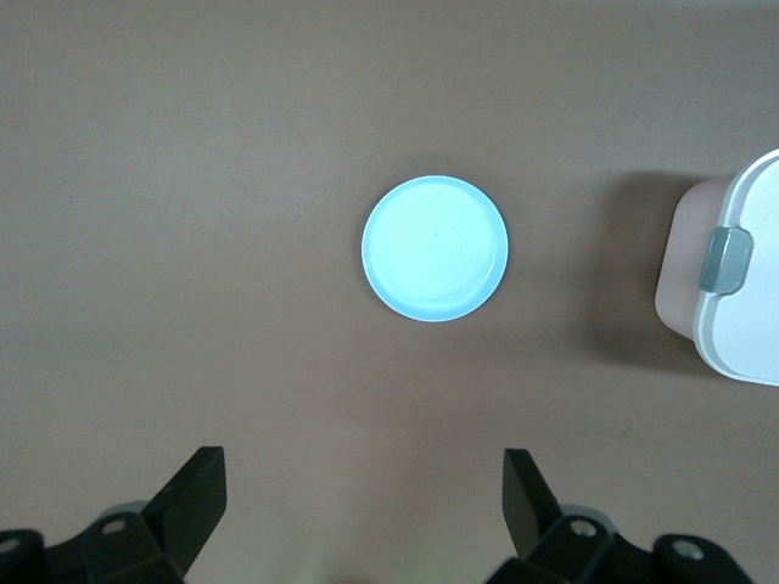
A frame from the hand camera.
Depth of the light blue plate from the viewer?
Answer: ~61.3 centimeters
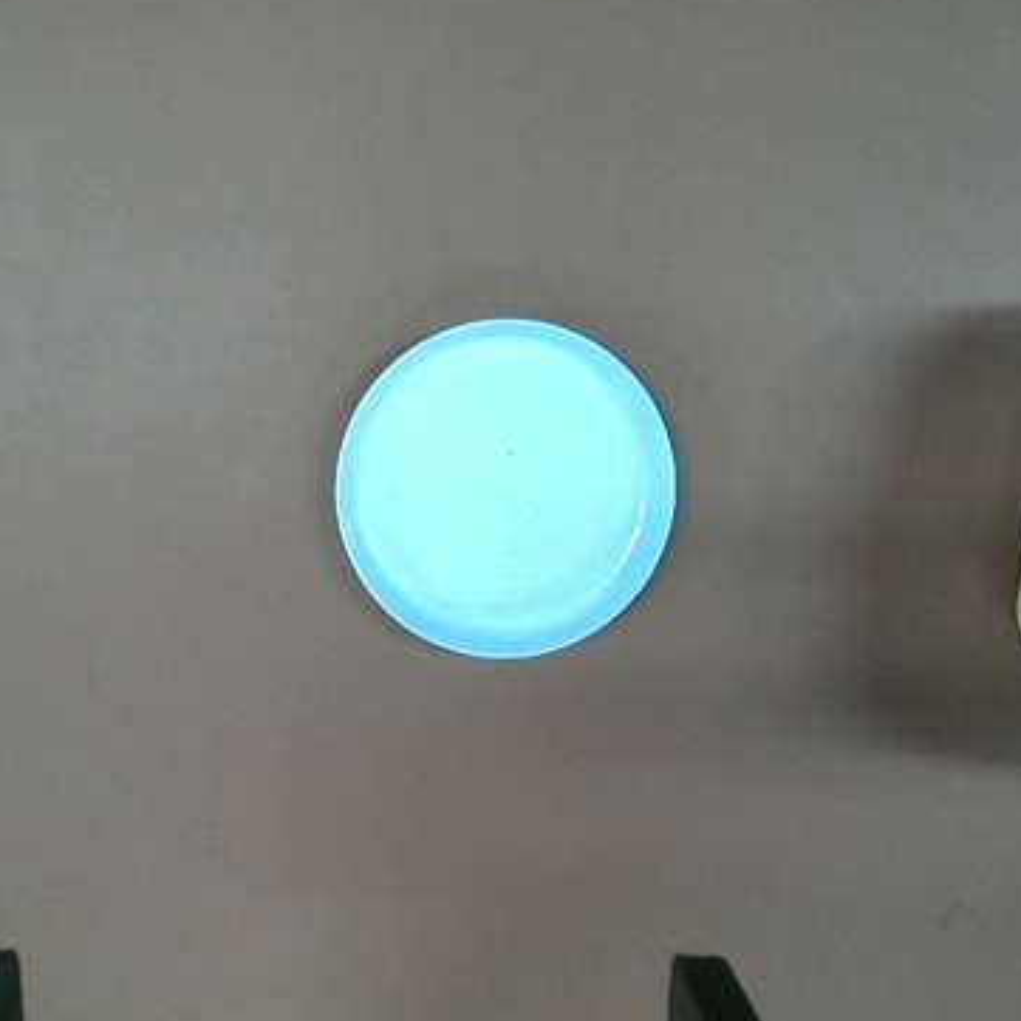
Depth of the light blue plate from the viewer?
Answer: ~61.3 centimeters
